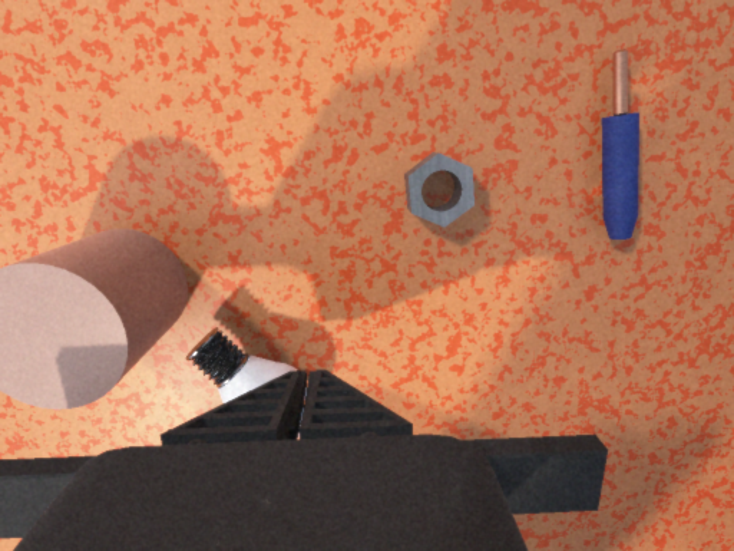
As the crow flies, the nut seen at column 458, row 197 to the plug seen at column 620, row 157 is 4.9 cm.
Between the cylinder seen at column 85, row 316 and the surface at column 591, row 154, the distance is 15.1 cm.
From the camera's viewpoint, the closer of the surface at column 680, row 485 and the nut seen at column 458, row 197 is the nut seen at column 458, row 197.
In the depth comparison of the cylinder seen at column 85, row 316 and the surface at column 254, row 145, the closer one is the cylinder seen at column 85, row 316.
